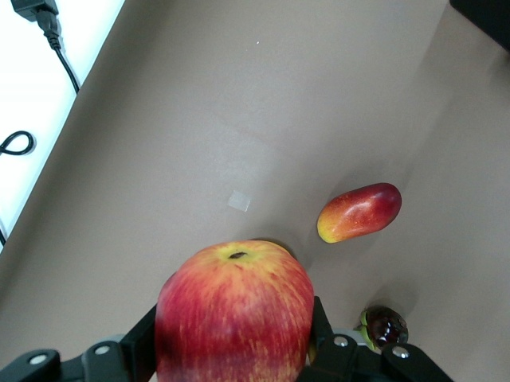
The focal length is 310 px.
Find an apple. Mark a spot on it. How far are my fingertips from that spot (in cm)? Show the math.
Where the fingertips would meet: at (238, 311), depth ≈ 16.4 cm
Apple: at (234, 309), depth ≈ 11.2 cm
Ahead = object depth - fingertip depth = 11.2 - 16.4 = -5.2 cm
Right of the fingertips ≈ 0.2 cm
Down from the fingertips ≈ -2.0 cm
Distance = √(ahead² + right² + down²) = √((-5.2)² + 0.2² + (-2.0)²) = 5.6 cm
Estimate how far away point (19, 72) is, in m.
0.45
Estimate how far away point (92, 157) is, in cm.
45.8
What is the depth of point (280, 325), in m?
0.11
